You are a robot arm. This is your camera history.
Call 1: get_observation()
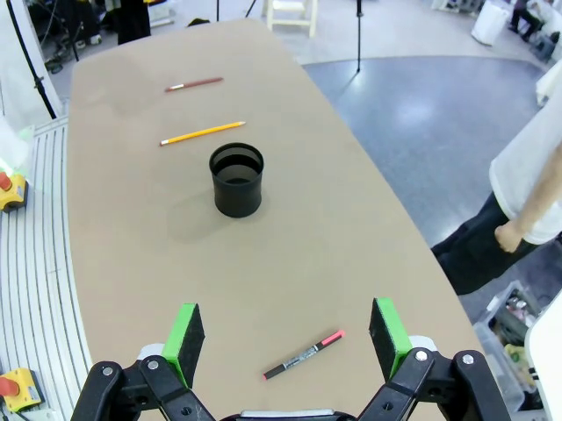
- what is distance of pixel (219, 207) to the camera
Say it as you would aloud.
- fifty-three centimetres
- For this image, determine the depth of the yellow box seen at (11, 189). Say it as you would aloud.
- sixty centimetres
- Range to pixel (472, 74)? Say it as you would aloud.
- two hundred sixty-eight centimetres
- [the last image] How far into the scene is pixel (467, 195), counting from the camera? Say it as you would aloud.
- one hundred eighty-five centimetres
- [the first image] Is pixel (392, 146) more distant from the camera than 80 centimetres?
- yep
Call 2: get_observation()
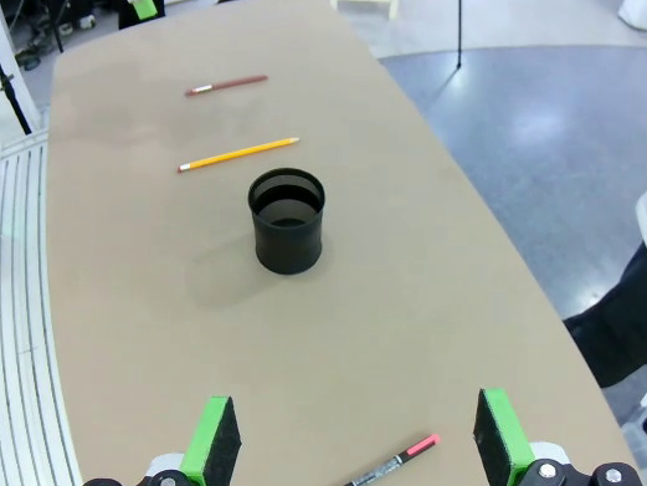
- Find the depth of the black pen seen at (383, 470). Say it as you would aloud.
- forty-one centimetres
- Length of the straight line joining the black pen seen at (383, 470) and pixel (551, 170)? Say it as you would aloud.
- two hundred centimetres
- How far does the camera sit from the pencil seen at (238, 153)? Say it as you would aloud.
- sixty-four centimetres
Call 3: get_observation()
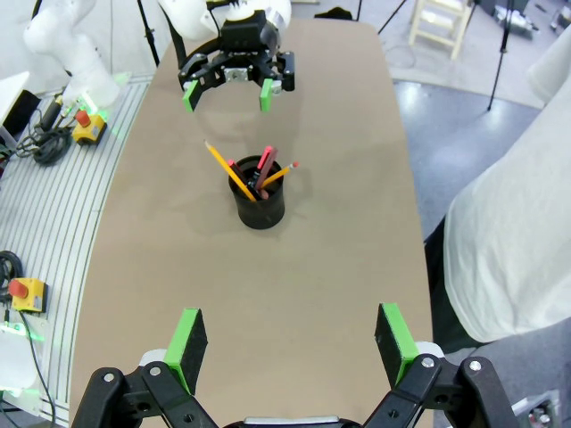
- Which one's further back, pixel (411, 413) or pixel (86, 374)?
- pixel (86, 374)
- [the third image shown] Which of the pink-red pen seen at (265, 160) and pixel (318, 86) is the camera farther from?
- pixel (318, 86)
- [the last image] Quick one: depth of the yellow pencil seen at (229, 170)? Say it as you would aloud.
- forty-seven centimetres
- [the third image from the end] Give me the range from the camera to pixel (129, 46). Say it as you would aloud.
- seventy-seven centimetres
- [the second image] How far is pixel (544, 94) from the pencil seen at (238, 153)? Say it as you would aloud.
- two hundred thirty-six centimetres
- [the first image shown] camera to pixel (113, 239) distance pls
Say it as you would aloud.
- fifty centimetres
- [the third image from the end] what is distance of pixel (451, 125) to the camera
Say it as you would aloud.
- two hundred eighteen centimetres
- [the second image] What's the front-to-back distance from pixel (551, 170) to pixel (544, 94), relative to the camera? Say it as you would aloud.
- thirty-six centimetres
